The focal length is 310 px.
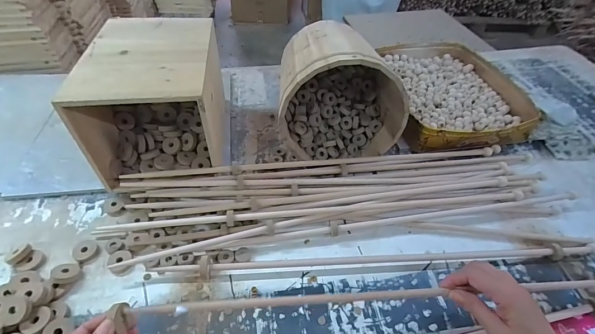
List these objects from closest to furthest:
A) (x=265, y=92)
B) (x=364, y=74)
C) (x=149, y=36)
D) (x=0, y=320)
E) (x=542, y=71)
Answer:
(x=0, y=320), (x=149, y=36), (x=364, y=74), (x=265, y=92), (x=542, y=71)

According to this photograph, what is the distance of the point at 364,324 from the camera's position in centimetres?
43.1

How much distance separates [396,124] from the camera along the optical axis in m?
0.577

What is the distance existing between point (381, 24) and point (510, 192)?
4.097 ft

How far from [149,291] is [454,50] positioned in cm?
90.8

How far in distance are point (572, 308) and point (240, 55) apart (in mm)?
2006

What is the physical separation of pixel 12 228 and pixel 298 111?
0.522 meters

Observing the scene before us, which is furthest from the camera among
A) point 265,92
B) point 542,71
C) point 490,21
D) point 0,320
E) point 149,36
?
point 490,21

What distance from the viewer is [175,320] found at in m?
0.429

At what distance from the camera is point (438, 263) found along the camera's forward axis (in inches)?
19.52

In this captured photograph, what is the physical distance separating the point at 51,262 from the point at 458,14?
2774 mm

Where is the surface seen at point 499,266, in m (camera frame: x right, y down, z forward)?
(0.318, 0.157, 0.492)

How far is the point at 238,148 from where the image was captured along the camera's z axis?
670 mm

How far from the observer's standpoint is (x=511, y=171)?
59.6 centimetres

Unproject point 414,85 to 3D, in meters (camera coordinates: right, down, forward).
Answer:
(0.293, -0.204, 0.782)

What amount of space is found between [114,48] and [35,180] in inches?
11.35

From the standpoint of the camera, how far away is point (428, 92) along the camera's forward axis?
76.2cm

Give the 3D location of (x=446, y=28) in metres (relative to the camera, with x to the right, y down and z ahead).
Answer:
(0.710, -0.659, 1.489)

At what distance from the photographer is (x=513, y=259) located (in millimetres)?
494

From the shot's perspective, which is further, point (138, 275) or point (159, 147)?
point (159, 147)

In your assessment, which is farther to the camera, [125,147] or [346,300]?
[125,147]

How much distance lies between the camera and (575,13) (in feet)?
4.632

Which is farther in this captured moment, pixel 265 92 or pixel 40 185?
pixel 265 92
